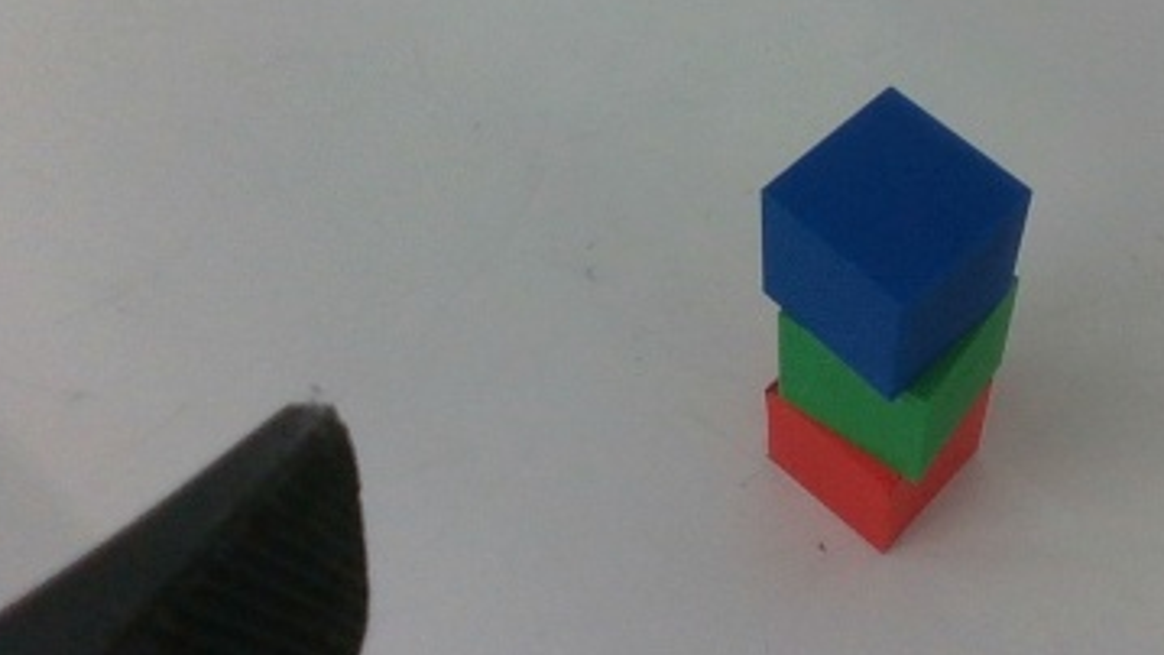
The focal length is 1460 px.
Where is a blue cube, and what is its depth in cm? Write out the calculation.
Location: (896, 212)
Edge pixels: (807, 330), (967, 147)
Size in the image = sqrt((967 - 807)^2 + (330 - 147)^2) = 243 px
Physical size ≈ 6.6 cm
Depth = focal length * physical size / size in the image = 1460 * 6.6 / 243 = 39.7 cm
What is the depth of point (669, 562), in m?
0.467
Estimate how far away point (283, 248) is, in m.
0.542
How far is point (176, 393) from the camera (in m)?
0.508
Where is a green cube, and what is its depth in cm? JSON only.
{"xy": [896, 426], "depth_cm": 40.8}
